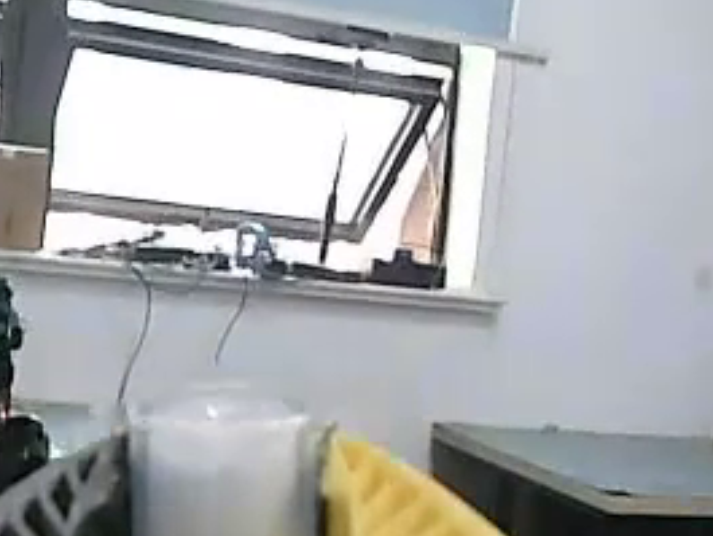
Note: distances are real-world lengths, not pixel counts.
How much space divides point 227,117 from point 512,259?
2.186 feet

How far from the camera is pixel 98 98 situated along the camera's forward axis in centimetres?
229.7

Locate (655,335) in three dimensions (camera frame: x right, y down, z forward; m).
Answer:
(0.647, 0.144, 2.719)

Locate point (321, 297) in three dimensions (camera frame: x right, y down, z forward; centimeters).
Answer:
(-6.9, 5.8, 237.5)

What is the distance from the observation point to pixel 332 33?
2.44m

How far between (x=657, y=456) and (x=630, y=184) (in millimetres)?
581

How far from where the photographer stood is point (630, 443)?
8.543 ft

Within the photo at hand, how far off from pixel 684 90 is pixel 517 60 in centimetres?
42.6

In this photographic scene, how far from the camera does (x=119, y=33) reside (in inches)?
90.25

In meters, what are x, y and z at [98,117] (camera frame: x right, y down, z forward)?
(-0.498, -0.290, 2.301)

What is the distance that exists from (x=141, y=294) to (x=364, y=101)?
64.6cm

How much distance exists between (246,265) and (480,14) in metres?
0.71

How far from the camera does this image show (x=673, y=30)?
2.70 meters

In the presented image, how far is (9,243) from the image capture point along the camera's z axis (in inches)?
81.90

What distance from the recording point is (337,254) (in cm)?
251.4

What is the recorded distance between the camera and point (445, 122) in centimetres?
258.9

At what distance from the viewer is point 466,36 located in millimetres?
2472

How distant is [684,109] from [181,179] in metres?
1.13
